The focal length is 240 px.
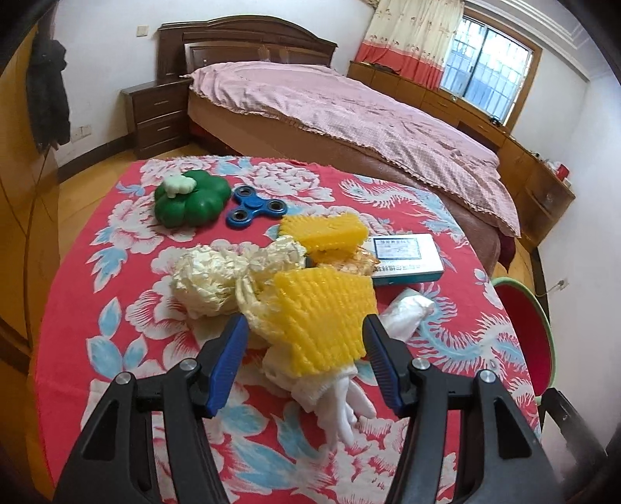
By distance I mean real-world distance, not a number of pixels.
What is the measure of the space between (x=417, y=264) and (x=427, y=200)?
9.22 inches

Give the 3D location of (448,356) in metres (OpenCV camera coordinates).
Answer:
(0.137, 0.097, 0.189)

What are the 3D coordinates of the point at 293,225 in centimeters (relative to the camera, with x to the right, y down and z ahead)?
(-1.3, -2.9, 22.4)

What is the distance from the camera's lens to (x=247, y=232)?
0.245 metres

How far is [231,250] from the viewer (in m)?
0.224

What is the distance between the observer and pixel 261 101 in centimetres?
92.7

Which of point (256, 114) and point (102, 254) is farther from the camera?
point (256, 114)

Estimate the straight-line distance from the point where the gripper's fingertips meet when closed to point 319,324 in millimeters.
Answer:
12

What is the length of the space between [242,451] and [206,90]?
157.7 centimetres

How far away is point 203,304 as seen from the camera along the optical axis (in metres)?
0.149

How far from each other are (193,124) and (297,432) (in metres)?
1.707

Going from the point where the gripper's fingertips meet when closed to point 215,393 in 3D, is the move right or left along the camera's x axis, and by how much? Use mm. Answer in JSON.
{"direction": "left", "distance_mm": 32}

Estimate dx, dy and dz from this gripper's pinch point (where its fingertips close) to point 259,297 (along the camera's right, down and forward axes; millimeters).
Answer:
(-28, -10, 7)

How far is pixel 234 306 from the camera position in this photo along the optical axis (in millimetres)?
169

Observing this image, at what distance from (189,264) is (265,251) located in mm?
54

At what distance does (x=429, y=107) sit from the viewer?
7.277ft

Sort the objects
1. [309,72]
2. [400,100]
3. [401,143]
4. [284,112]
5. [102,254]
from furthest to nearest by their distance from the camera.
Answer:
1. [400,100]
2. [309,72]
3. [284,112]
4. [401,143]
5. [102,254]

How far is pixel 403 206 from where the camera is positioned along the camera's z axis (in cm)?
35.0

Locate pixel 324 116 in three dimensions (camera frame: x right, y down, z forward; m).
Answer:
(0.068, -0.567, 0.845)

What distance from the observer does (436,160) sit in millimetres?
698

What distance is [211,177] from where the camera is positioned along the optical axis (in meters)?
0.258

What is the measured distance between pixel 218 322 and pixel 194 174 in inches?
7.10

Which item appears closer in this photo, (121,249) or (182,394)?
(182,394)

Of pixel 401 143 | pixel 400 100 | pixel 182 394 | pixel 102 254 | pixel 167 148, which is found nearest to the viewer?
pixel 182 394

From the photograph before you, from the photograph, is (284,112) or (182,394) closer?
(182,394)

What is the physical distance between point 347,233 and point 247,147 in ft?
3.553

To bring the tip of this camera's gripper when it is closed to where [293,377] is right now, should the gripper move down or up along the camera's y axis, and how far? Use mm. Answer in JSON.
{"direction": "down", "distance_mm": 39}
